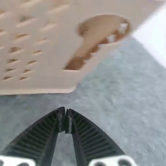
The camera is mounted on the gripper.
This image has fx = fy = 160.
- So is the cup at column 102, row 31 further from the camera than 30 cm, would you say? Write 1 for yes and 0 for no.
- 0
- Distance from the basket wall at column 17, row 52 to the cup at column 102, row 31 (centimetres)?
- 7.0 cm
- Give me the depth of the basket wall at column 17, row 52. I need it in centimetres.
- 11.6 cm
